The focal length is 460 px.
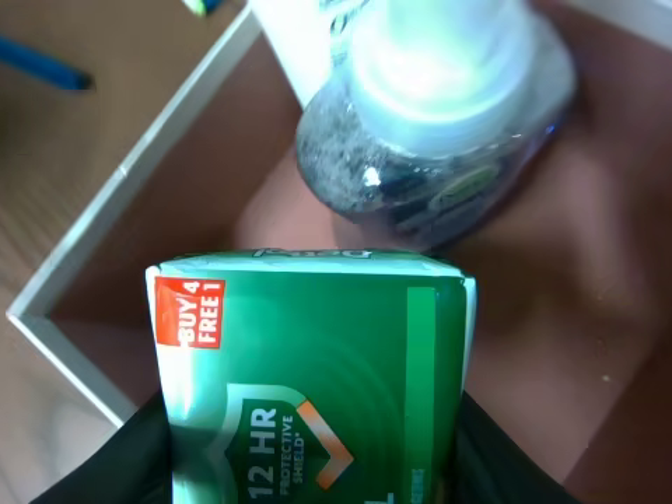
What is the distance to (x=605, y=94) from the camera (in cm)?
17.5

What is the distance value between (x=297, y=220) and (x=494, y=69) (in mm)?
142

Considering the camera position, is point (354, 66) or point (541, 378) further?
point (541, 378)

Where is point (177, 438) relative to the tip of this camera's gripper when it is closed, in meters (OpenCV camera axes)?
(-0.019, -0.006, -0.027)

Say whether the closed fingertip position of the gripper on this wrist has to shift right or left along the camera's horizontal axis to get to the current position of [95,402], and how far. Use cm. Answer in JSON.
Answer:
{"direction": "left", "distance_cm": 6.4}

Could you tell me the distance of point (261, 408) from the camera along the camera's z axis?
6.7 centimetres

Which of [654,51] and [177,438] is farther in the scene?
[654,51]

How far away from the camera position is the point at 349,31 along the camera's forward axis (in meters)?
0.112

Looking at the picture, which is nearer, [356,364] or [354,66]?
[356,364]

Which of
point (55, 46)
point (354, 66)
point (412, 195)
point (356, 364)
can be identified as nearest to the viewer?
point (356, 364)

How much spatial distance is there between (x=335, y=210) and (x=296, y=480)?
7.8 centimetres

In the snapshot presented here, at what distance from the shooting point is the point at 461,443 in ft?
0.221

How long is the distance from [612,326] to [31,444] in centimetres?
28.2

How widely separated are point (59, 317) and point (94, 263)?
0.073ft

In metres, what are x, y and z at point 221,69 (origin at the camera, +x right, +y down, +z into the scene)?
(-0.040, -0.063, 0.155)

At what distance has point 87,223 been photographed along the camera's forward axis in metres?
0.143

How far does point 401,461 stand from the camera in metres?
0.068

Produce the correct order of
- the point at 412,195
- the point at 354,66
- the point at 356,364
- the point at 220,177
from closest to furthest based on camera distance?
the point at 356,364, the point at 354,66, the point at 412,195, the point at 220,177

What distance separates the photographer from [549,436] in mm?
194

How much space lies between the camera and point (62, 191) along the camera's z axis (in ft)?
0.815

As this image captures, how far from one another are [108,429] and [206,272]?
197mm

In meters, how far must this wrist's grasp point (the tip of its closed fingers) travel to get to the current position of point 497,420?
0.132

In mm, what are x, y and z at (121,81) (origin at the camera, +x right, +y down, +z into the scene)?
(-126, -100, 258)

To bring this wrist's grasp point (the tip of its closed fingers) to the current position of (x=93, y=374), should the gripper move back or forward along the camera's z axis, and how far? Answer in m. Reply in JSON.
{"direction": "forward", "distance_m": 0.042}

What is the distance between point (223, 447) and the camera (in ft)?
0.221

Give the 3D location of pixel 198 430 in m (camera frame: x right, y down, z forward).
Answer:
(-0.021, 0.027, 0.068)

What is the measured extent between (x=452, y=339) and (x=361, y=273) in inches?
0.65
